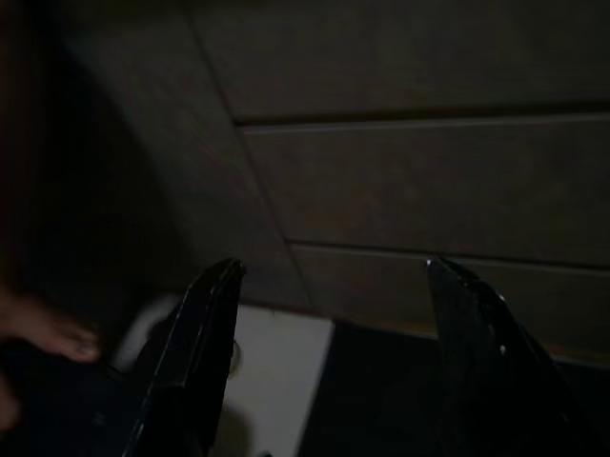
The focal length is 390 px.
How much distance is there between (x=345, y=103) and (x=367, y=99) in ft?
0.089

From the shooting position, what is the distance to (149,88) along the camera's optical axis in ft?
1.752

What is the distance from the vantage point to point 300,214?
0.635 metres

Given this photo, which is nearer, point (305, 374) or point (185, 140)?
point (185, 140)

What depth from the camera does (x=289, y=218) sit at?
65.0 centimetres

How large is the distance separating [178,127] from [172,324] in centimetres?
54.6

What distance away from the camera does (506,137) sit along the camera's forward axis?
42.7 cm

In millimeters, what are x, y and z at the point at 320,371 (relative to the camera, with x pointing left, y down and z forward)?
(-23, 328, 850)

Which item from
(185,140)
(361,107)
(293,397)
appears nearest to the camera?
(361,107)

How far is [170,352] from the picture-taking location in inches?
2.77

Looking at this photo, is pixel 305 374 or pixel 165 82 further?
pixel 305 374

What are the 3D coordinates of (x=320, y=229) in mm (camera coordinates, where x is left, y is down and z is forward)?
(-17, 13, 647)

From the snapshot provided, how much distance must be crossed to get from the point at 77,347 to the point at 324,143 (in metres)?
0.474

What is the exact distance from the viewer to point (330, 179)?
557 millimetres

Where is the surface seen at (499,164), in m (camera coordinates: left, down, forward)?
(-0.220, -0.067, 0.454)

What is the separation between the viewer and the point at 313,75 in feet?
1.457

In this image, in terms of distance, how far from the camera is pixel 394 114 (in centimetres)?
44.8

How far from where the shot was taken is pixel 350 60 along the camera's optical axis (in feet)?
1.367

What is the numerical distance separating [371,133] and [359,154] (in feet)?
0.123

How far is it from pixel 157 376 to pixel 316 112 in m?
0.445

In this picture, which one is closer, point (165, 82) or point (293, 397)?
point (165, 82)

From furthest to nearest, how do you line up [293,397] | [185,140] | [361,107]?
[293,397], [185,140], [361,107]

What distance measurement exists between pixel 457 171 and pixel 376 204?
0.126 metres
